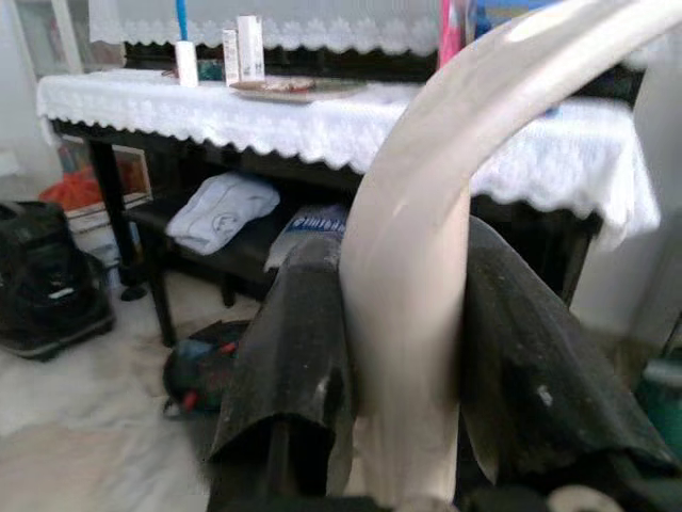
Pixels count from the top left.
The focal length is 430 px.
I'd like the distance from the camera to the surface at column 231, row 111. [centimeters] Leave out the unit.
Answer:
88.4
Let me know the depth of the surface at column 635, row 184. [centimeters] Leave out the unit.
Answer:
57.2
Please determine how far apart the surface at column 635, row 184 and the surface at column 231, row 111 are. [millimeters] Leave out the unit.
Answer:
716
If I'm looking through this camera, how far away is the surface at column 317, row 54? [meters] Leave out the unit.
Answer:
1.075
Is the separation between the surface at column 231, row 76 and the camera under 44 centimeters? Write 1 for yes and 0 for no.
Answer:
0
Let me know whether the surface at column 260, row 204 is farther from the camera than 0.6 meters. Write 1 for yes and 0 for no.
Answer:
1
